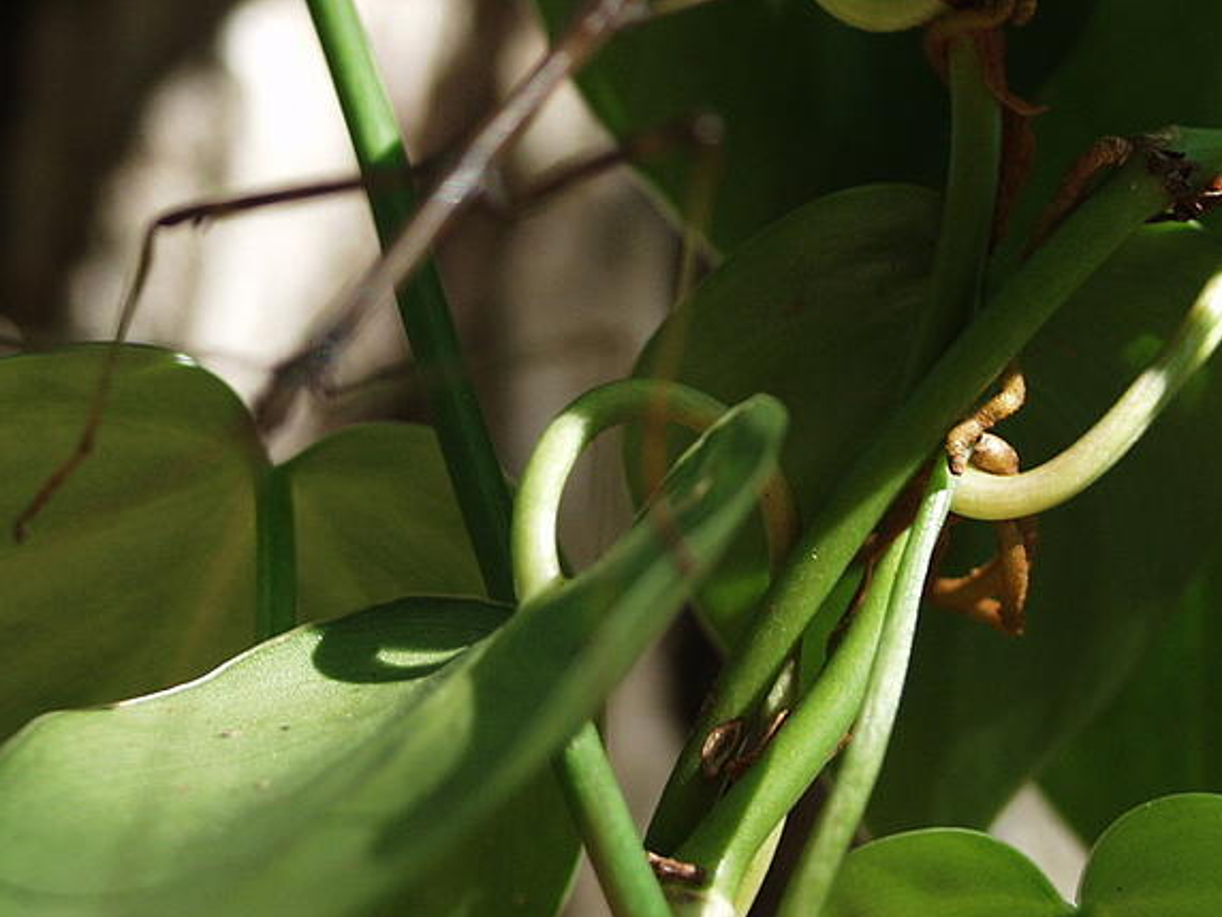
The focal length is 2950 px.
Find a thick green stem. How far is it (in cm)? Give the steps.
Position in the image: (906, 460)
Edge pixels: (650, 838), (1131, 165)
Apparent size = √((1131 − 650)² + (838 − 165)²) = 827 px
Real size ≈ 5.6 cm
Distance from the camera = focal length × real size ÷ apparent size = 2950 × 5.6 ÷ 827 = 20.0 cm
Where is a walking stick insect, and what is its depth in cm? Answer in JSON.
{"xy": [605, 24], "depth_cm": 18.7}
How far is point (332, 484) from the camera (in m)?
0.225
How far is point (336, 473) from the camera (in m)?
0.224
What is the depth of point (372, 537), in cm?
22.8
